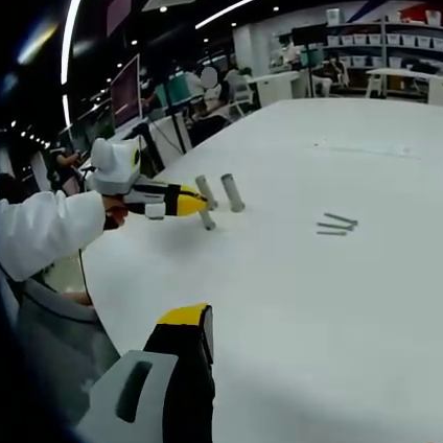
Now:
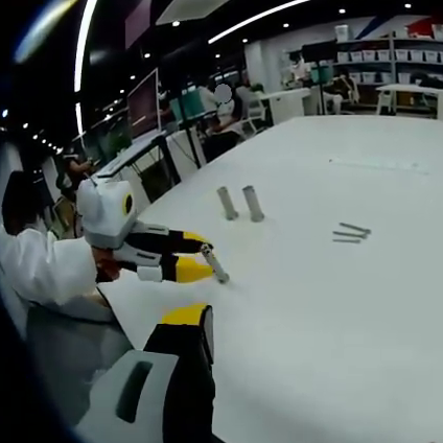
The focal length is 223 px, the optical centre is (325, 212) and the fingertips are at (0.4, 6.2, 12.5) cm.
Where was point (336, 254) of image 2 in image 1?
[322, 246]
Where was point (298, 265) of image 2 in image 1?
[280, 260]
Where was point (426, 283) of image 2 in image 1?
[419, 280]
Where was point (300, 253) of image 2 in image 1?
[282, 246]
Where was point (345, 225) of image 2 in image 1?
[330, 216]
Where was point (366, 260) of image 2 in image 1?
[354, 253]
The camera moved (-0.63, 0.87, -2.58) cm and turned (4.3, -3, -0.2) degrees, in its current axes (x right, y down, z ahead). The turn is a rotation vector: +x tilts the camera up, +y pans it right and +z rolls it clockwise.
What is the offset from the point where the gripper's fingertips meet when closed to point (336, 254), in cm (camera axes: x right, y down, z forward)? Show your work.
Match in image 1: (322, 246)
Lens distortion: small
Without the rotation = (322, 246) rotated by (-4.3, 3, 0.2) degrees = (334, 263)
Parallax in y = 263 − 254 = 9 px, too small to triangulate
Depth ≈ 30.6 cm
Right of the camera = (x − centre x) × depth ÷ focal length = (336 − 325) × 30.6 ÷ 223 = 1.5 cm
Down from the camera = (y − centre y) × depth ÷ focal length = (254 − 212) × 30.6 ÷ 223 = 5.8 cm
From the fingertips = (right, down, depth) − fingertips = (1.5, 5.8, 30.6) − (0.4, 6.2, 12.5) = (1.1, -0.4, 18.1) cm
Would closing now pinch that exact spot? no
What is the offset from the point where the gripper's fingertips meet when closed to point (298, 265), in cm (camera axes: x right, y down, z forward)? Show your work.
Match in image 1: (280, 260)
Lens distortion: small
Without the rotation = (280, 260) rotated by (-4.3, 3, 0.2) degrees = (291, 277)
Parallax in y = 277 − 265 = 12 px
Pixels from centre = 277 − 212 = 65 px
Depth = (focal length × move down − pixels from centre × move ahead) ÷ parallax = (223 × 0.87 − 65 × (-2.58)) ÷ 12 = (194.01 − (-167.7)) ÷ 12 = 361.71 ÷ 12 = 30.1 cm
Right of the camera ≈ -3.8 cm
Down from the camera ≈ 7.5 cm
From the fingertips = (right, down, depth) − fingertips = (-3.8, 7.5, 30.1) − (0.4, 6.2, 12.5) = (-4.2, 1.3, 17.6) cm
Would closing now pinch that exact spot? no
